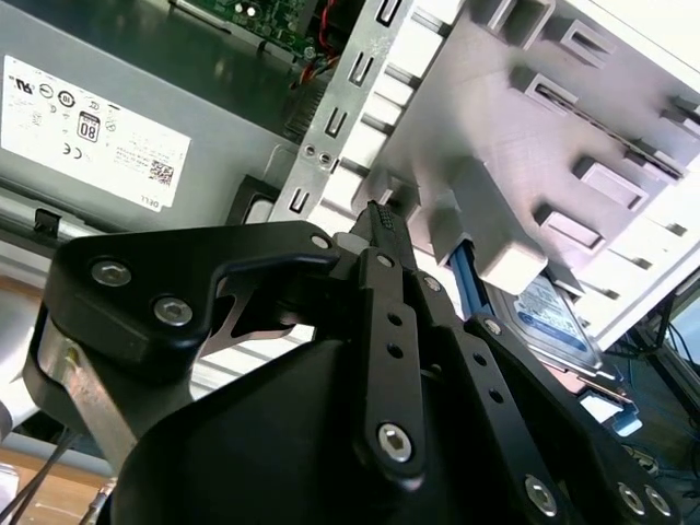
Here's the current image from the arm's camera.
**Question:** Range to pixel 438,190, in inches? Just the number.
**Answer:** 14.1

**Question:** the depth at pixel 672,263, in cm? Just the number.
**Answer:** 39.3

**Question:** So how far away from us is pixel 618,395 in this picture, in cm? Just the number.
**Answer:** 26.8

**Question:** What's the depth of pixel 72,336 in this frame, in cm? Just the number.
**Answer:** 7.6

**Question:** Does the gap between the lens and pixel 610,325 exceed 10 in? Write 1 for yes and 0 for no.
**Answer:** 1

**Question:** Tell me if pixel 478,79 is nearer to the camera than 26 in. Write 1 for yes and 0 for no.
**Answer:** 1

